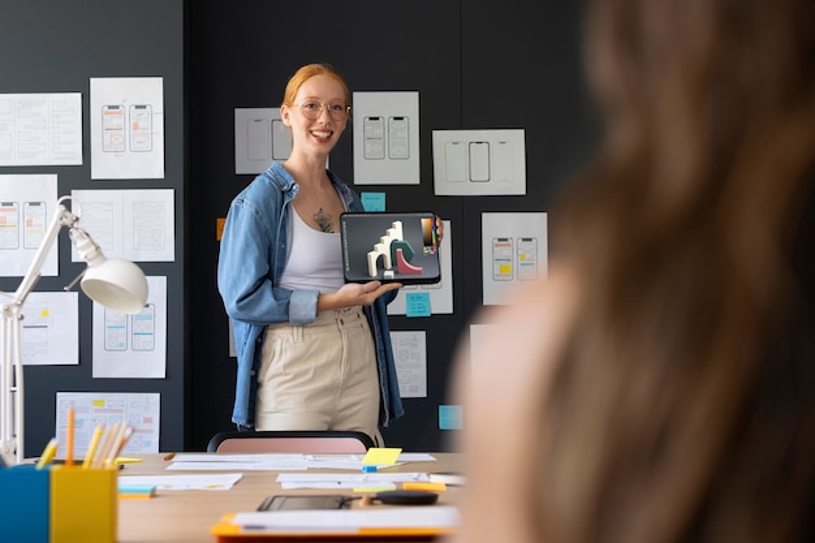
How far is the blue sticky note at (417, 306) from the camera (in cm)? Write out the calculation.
Endpoints: (405, 304), (430, 304)
True size ≈ 11.5 cm
Size in pixels = 430 − 405 = 25 px
Focal length ≈ 1070 px
Depth = focal length × true size / size in pixels = 1070 × 11.5 / 25 = 492.2 cm
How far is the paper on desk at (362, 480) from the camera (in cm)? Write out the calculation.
Endpoints: (277, 482), (429, 480)
True size ≈ 30.4 cm
Size in pixels = √((429 − 277)² + (482 − 480)²) = 152 px
Depth = focal length × true size / size in pixels = 1070 × 30.4 / 152 = 214.0 cm
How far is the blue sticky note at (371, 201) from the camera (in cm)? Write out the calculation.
Endpoints: (360, 200), (386, 200)
True size ≈ 11.4 cm
Size in pixels = 386 − 360 = 26 px
Depth = focal length × true size / size in pixels = 1070 × 11.4 / 26 = 469.2 cm
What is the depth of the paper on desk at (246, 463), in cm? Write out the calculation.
Endpoints: (170, 462), (307, 462)
True size ≈ 31.4 cm
Size in pixels = 307 − 170 = 137 px
Depth = focal length × true size / size in pixels = 1070 × 31.4 / 137 = 245.2 cm
